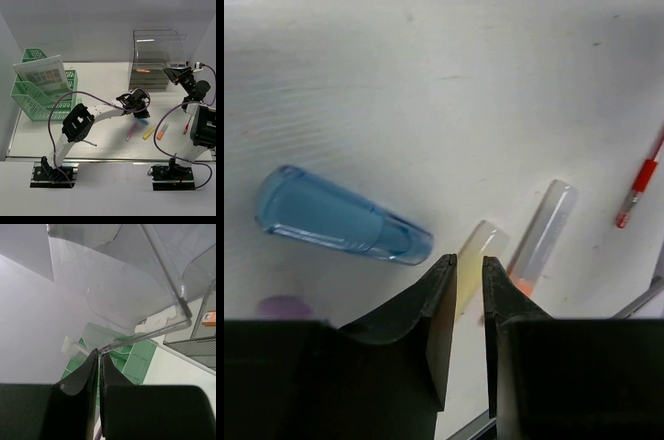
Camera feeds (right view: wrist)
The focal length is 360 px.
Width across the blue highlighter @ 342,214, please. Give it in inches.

1.0 in

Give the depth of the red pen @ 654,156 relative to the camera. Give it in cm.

32.2 cm

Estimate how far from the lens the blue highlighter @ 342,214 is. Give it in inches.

6.0 in

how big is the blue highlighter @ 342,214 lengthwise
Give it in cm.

8.5 cm

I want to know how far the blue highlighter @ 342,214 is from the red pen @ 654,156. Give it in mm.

280 mm

